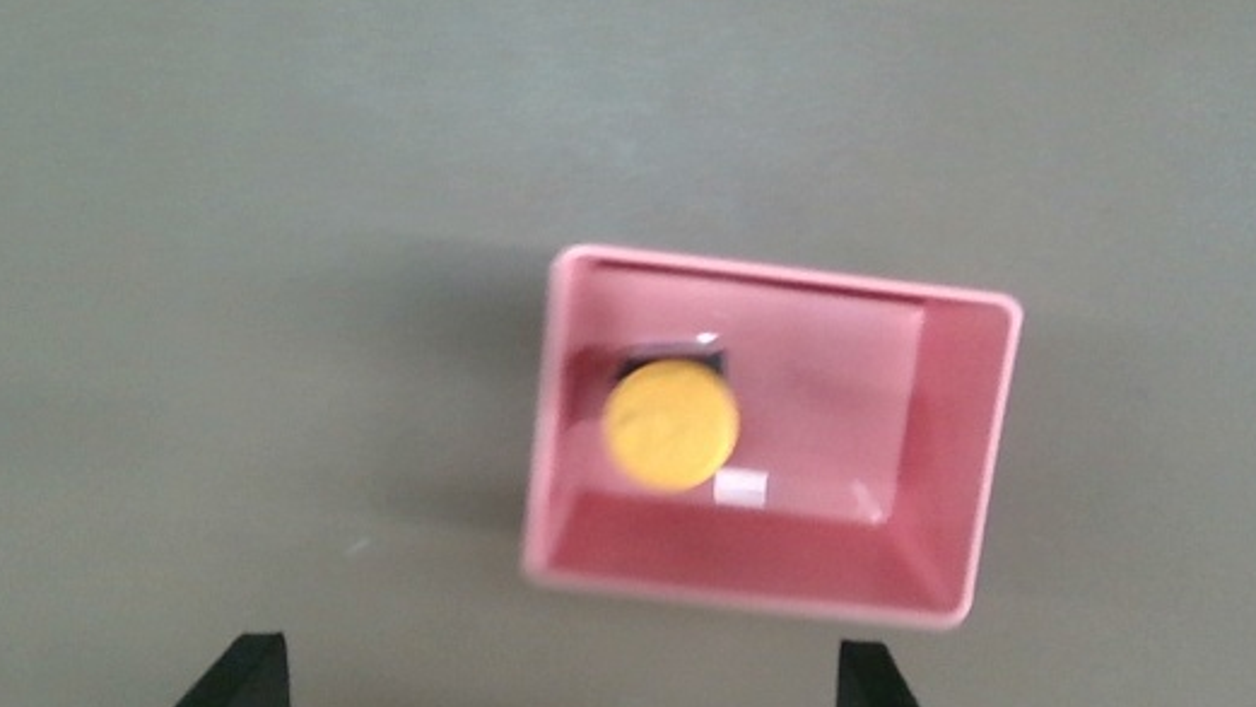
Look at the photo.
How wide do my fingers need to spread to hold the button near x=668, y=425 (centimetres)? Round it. 4 centimetres.
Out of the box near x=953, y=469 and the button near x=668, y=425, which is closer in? The button.
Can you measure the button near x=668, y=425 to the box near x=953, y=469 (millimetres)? 109 millimetres.
